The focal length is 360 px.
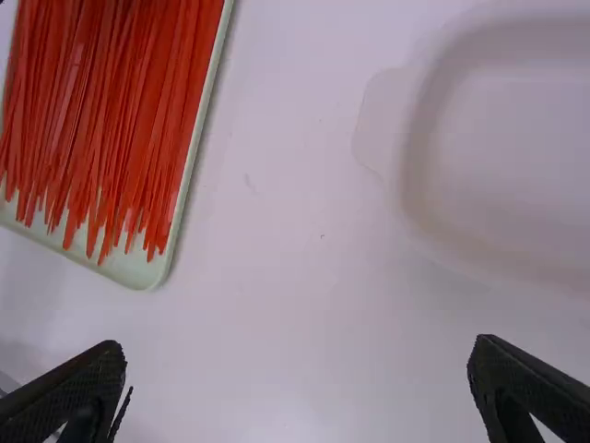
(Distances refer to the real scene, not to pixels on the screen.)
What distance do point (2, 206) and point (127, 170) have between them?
195mm

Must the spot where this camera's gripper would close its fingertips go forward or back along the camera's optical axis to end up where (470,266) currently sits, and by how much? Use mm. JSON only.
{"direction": "forward", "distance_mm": 95}

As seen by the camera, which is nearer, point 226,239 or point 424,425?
point 424,425

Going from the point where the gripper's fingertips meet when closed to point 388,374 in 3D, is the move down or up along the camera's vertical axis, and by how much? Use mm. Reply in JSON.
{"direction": "down", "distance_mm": 67}

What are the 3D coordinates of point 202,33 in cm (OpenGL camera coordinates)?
(-7.6, 15.6, -29.1)

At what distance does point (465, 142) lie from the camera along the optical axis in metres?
0.226

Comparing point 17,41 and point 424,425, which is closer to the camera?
point 424,425

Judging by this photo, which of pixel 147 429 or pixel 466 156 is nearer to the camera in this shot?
pixel 466 156

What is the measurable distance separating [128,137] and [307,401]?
10.65 inches

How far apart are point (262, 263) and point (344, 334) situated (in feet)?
0.267

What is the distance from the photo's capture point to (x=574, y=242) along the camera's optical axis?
0.204m

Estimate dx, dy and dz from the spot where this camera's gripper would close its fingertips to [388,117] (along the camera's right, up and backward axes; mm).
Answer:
(52, 96, -110)

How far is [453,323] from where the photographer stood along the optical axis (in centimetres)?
23.1

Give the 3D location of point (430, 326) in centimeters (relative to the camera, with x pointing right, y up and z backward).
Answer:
(8.8, -6.6, -23.6)

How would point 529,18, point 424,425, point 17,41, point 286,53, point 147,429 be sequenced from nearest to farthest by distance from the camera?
point 529,18 < point 424,425 < point 286,53 < point 147,429 < point 17,41

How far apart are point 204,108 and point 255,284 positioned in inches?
5.84

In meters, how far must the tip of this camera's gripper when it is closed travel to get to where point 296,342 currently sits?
0.185

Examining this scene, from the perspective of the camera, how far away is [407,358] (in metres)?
0.242

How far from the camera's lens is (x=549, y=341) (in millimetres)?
211

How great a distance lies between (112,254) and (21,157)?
16.3 centimetres

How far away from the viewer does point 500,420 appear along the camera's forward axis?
82 mm

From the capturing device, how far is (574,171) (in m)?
0.204

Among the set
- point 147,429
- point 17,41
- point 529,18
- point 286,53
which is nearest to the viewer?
point 529,18

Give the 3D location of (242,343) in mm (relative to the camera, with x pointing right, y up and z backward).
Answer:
(-43, -95, -290)

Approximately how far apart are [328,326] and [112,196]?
23.2cm

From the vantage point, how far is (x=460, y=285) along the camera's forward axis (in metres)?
0.230

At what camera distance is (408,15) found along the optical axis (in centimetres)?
24.0
